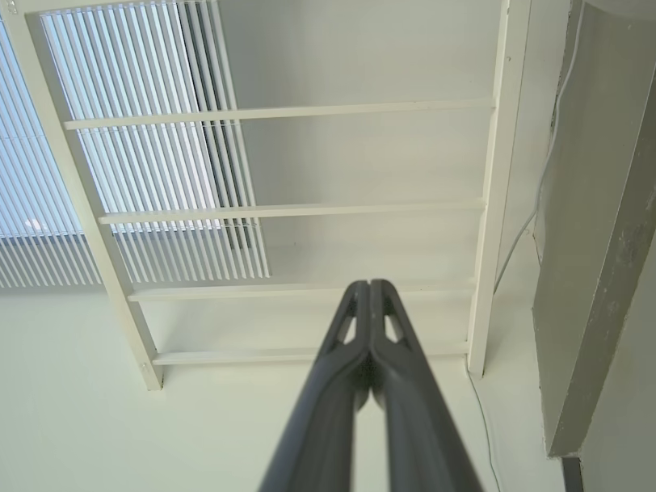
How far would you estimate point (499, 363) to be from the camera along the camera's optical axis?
3.210ft

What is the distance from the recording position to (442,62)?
2.989 ft

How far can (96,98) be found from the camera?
83.5cm

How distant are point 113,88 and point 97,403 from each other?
0.799 metres

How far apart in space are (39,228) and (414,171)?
1.058 metres

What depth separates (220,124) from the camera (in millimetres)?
815

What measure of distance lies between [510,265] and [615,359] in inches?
14.20

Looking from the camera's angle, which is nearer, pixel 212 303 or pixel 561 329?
pixel 561 329

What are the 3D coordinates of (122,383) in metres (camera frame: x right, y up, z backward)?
(-0.553, -0.372, -1.084)

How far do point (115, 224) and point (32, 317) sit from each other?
23.08 inches

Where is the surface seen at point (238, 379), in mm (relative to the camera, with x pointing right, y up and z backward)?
(-234, -353, -1046)

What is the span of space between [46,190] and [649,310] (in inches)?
55.93

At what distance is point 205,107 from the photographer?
0.811m

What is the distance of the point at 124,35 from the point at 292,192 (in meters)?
0.491

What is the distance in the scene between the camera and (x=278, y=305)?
1.087 m

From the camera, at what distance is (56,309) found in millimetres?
1200

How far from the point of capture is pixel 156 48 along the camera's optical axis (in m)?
0.783

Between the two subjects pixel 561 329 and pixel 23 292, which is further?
pixel 23 292

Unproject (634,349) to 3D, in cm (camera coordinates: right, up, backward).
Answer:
(57.8, -19.5, -69.0)

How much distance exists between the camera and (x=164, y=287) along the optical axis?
1.059 metres

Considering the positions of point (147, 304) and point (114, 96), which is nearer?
point (114, 96)
